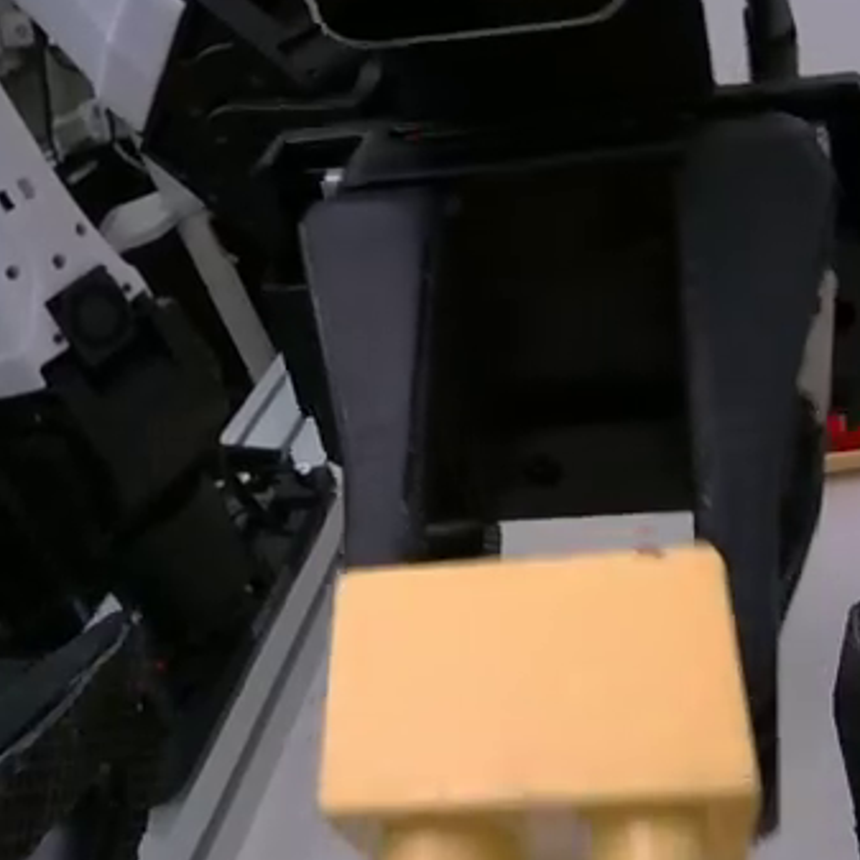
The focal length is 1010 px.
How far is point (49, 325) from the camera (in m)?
0.379
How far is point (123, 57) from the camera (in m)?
0.259
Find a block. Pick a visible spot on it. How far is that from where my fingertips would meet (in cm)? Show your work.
Where the fingertips would meet: pixel (500, 667), depth ~ 9.5 cm
Block: pixel (537, 720), depth ~ 7.5 cm
Ahead = object depth - fingertip depth = 7.5 - 9.5 = -2.0 cm
Right of the fingertips ~ 0.3 cm
Down from the fingertips ~ -0.3 cm
Total distance = sqrt(ahead**2 + right**2 + down**2) = sqrt((-2.0)**2 + 0.3**2 + (-0.3)**2) = 2.0 cm
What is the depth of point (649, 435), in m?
0.166
